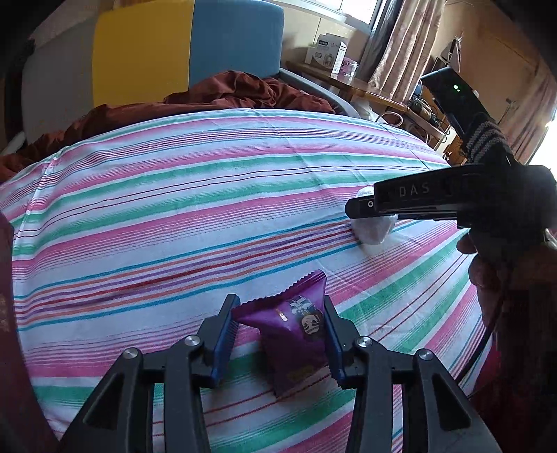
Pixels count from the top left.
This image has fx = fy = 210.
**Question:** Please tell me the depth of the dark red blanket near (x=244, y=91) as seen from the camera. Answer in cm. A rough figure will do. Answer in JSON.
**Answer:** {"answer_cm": 42}

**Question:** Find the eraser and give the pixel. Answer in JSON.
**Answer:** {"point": null}

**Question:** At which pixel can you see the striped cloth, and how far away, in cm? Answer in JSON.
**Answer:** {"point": [174, 209], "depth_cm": 16}

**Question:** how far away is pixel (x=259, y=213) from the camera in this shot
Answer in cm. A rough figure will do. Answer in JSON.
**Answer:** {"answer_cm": 18}

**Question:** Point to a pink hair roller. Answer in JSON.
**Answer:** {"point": null}

